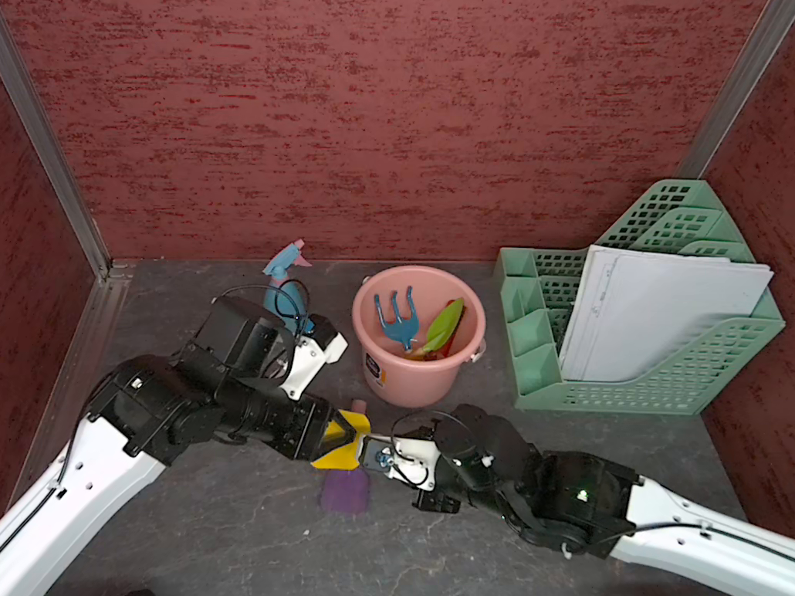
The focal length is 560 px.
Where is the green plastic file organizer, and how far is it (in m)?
(540, 286), 1.086 m
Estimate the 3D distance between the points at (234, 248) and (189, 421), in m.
0.83
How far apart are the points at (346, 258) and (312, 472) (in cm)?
51.7
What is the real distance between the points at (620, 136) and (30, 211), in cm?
107.8
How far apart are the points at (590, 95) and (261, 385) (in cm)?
79.5
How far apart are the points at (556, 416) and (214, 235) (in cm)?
78.2
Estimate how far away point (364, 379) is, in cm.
101.4
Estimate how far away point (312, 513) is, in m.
0.89
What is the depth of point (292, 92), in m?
0.95
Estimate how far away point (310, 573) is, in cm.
82.9
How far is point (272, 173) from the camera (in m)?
1.09
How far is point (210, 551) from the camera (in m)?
0.85
